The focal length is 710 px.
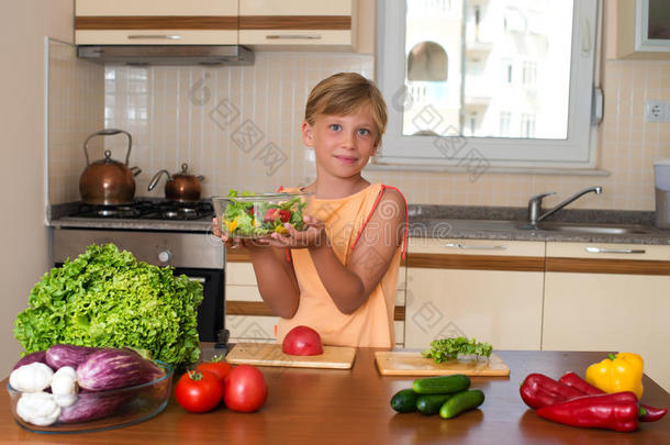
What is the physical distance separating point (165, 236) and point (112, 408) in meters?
1.96

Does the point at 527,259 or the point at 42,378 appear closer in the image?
the point at 42,378

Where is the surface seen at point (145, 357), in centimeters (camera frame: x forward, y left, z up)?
(117, 31, -22)

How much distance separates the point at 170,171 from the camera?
3.59 m

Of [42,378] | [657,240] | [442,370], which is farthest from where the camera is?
[657,240]

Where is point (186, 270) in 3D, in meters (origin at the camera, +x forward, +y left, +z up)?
(3.00, 0.63, -0.20)

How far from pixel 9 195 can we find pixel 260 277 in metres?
1.64

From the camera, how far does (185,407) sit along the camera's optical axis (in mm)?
1129

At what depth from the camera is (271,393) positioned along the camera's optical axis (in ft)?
4.07

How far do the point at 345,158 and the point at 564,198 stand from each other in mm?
2093

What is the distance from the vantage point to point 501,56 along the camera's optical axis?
3463mm

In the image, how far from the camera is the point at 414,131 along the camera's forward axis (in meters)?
3.53

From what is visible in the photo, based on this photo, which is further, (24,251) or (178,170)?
(178,170)

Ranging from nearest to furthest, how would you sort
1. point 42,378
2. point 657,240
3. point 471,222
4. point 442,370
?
point 42,378
point 442,370
point 657,240
point 471,222

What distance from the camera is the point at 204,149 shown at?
11.7ft

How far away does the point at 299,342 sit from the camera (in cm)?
145

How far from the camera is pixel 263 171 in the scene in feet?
11.6

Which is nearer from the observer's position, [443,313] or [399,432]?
[399,432]

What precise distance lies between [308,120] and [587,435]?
959 millimetres

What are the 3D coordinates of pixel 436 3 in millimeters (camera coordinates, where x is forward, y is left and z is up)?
(3463, -493, 1062)

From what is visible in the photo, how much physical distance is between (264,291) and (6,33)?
1777 millimetres

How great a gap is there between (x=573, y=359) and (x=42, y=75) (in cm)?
245

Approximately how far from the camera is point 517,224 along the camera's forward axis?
331 centimetres
